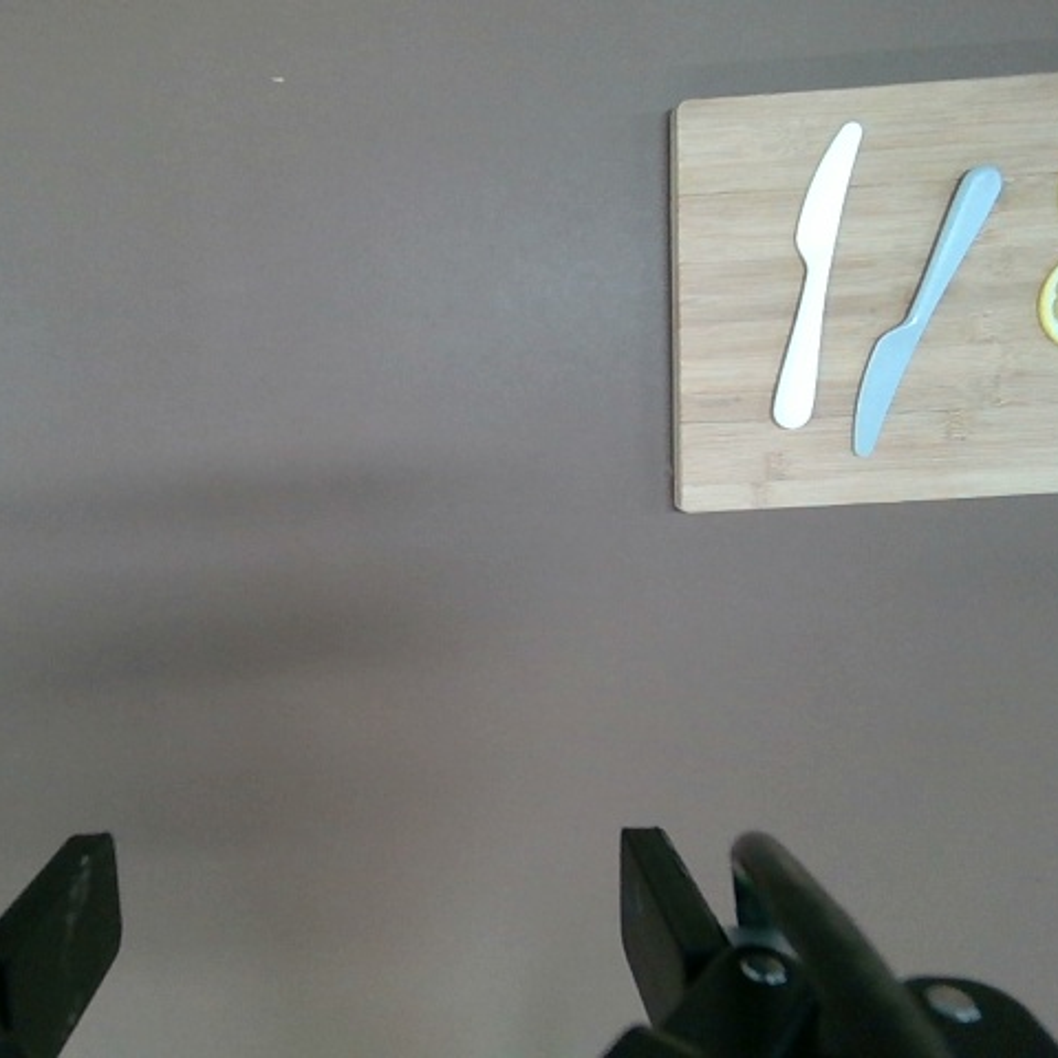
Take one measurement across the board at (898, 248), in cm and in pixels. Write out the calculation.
True size ≈ 23.7 cm
Edges: (895, 88), (903, 500)
Apparent size = sqrt((903 - 895)^2 + (500 - 88)^2) = 412 px
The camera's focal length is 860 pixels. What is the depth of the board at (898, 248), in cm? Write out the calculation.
Depth = focal length * true size / apparent size = 860 * 23.7 / 412 = 49.5 cm
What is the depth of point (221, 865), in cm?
58.7
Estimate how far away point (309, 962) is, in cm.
59.8
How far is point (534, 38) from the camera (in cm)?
48.9
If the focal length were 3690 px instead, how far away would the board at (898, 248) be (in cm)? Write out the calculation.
Depth = focal length * true size / apparent size = 3690 * 23.7 / 412 = 212.3 cm
